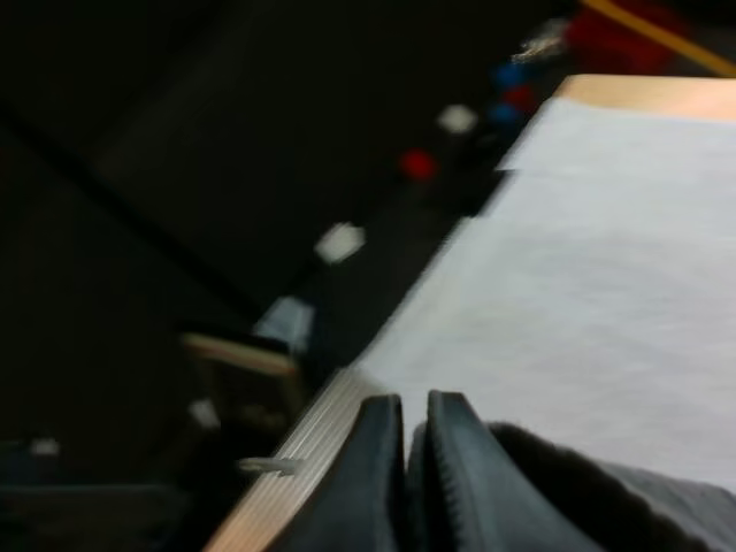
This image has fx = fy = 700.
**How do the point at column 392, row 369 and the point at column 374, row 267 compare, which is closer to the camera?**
the point at column 392, row 369

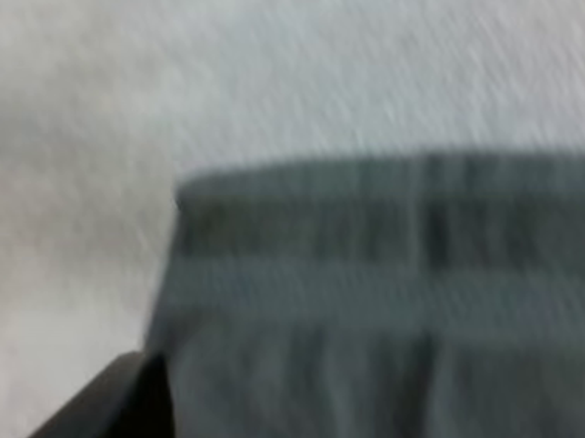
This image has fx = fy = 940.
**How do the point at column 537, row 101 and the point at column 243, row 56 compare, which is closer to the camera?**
the point at column 537, row 101

